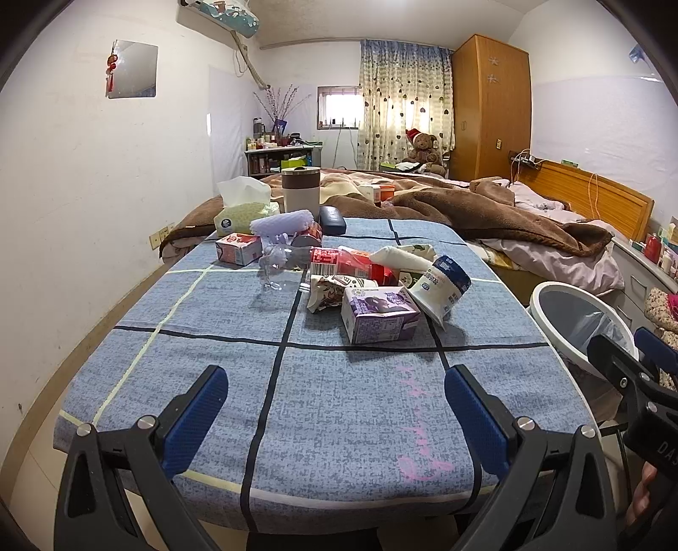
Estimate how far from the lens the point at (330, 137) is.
95.9 in

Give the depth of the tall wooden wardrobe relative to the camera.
56.2 in

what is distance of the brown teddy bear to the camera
89.2 in

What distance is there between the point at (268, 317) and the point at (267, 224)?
7.3 in

